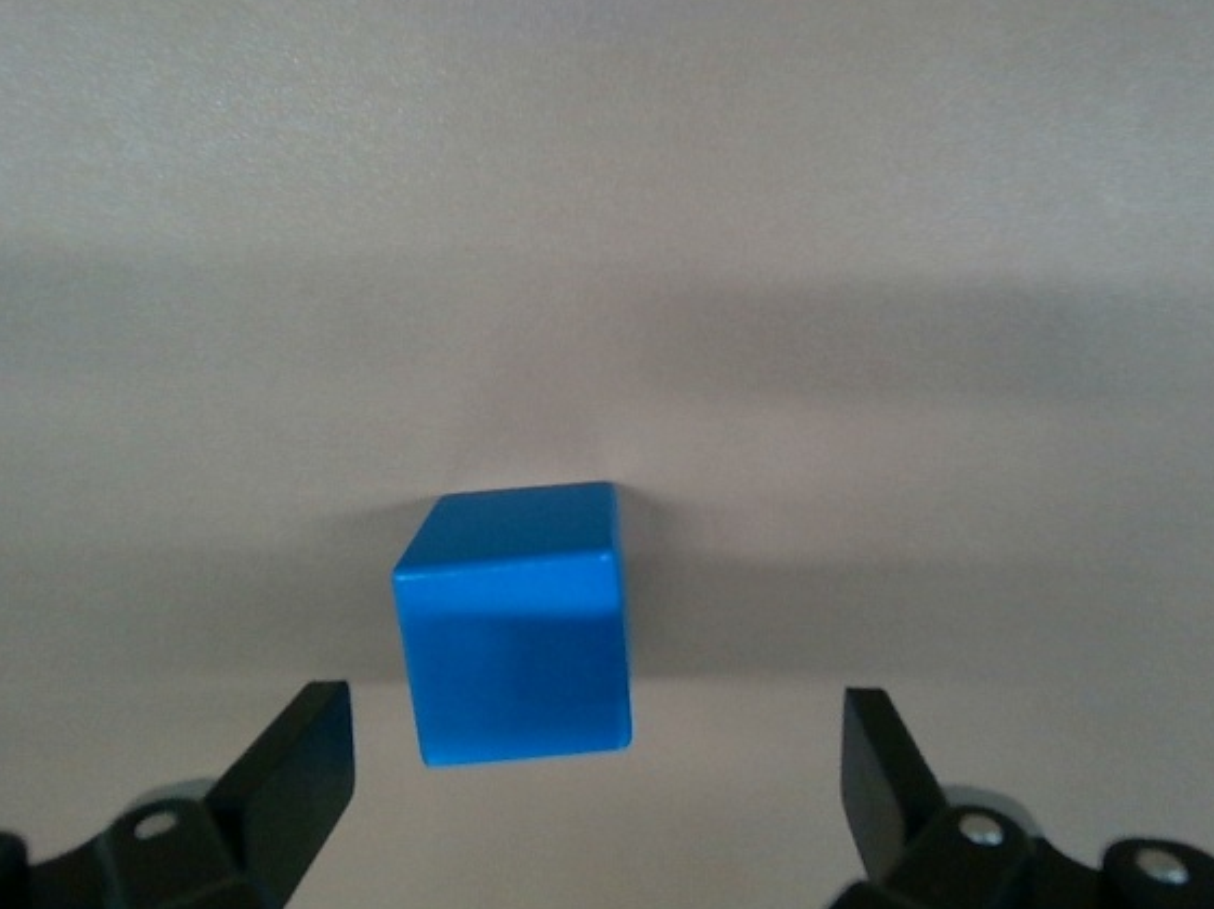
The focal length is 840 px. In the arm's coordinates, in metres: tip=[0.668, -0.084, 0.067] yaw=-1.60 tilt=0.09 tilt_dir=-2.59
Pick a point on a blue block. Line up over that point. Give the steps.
Blue block: at (509, 574)
Where the gripper would land: (606, 657)
Gap right in the picture: about -0.020 m
Gap up in the picture: about 0.020 m
Picture right, in the arm's axes = (cos(yaw), sin(yaw)) = (cos(-1.60), sin(-1.60)) = (-0.029, -1.000)
Picture up, in the arm's axes = (-sin(yaw), cos(yaw)) = (1.000, -0.029)
Move = gap right * picture right + gap up * picture up = -0.020 * (-0.029, -1.000) + 0.020 * (1.000, -0.029) = (0.021, 0.019) m
Goal = tip + move = (0.668, -0.084) + (0.021, 0.019) = (0.689, -0.065) m
Distance to move = sqrt(0.021^2 + 0.019^2) = 0.028 m
Lined up before moving (within 0.02 m)? 0.028 >= 0.02, so no
